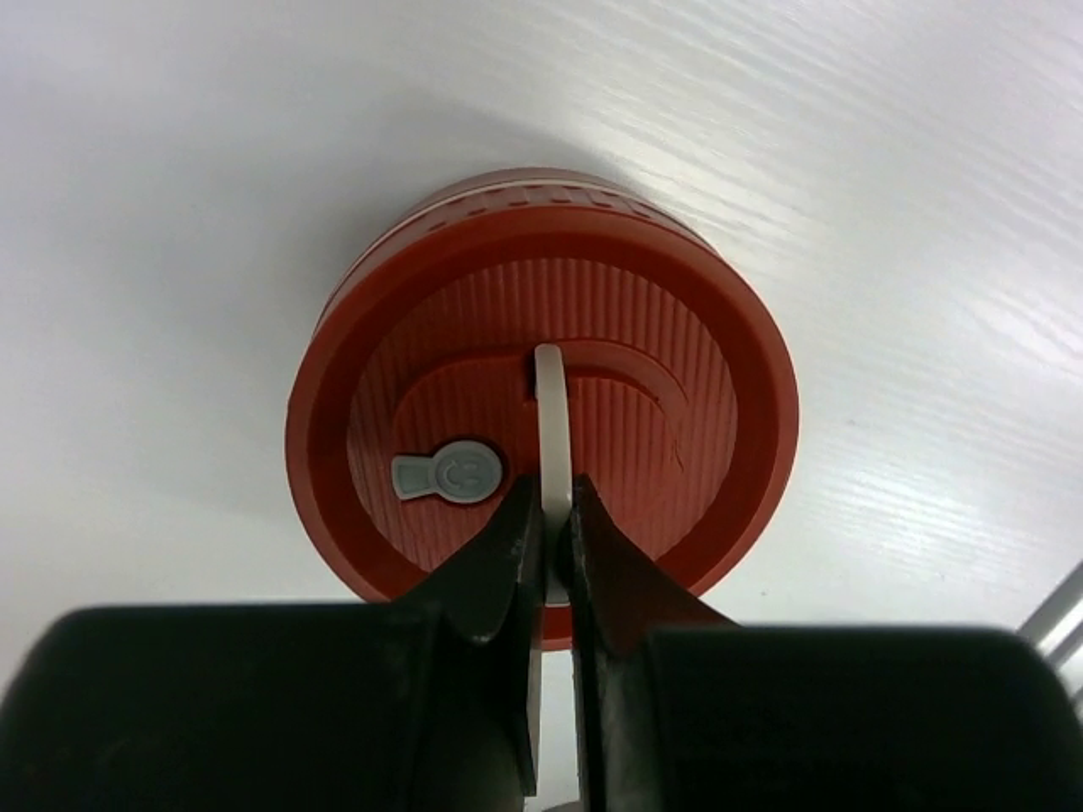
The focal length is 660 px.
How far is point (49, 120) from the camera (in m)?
0.161
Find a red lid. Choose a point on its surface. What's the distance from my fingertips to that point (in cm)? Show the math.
Where the fingertips would meet: at (554, 492), depth ~ 14.9 cm
Red lid: at (677, 389), depth ~ 14.2 cm
Ahead = object depth - fingertip depth = 14.2 - 14.9 = -0.7 cm
Right of the fingertips ~ 2.6 cm
Down from the fingertips ~ -2.3 cm
Distance = sqrt(ahead**2 + right**2 + down**2) = sqrt((-0.7)**2 + 2.6**2 + (-2.3)**2) = 3.5 cm
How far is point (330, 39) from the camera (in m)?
0.158
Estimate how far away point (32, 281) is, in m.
0.178
